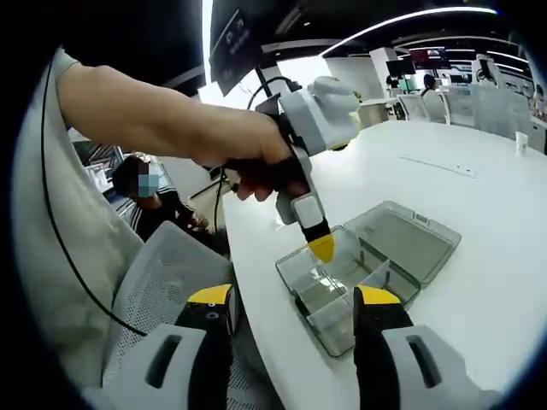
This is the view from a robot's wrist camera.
### From the camera's point of view, is the spot at pixel (193, 195) or the spot at pixel (315, 261) farther away? Answer in a sentence.
Between the spot at pixel (315, 261) and the spot at pixel (193, 195), the one lying at greater depth is the spot at pixel (193, 195).

### Which one is less deep in the scene, the spot at pixel (145, 112) or the spot at pixel (161, 307)? Answer in a sentence.
Between the spot at pixel (145, 112) and the spot at pixel (161, 307), the one closer to the camera is the spot at pixel (145, 112).

### Can you measure the spot at pixel (161, 307) to the spot at pixel (193, 195)? Roughly is fine. Answer in a sentence.
In the real scene, the spot at pixel (161, 307) and the spot at pixel (193, 195) are separated by 445 cm, point to point.

### Which is closest to the camera between the spot at pixel (256, 315) and the spot at pixel (244, 136)? Answer in a sentence.
Looking at the spot at pixel (256, 315) and the spot at pixel (244, 136), the camera sits closer to the spot at pixel (244, 136).

### What's the distance from my viewpoint to the spot at pixel (319, 113)? Roughly is fine. Answer in a sentence.
The camera sees the spot at pixel (319, 113) at a depth of 14 cm.

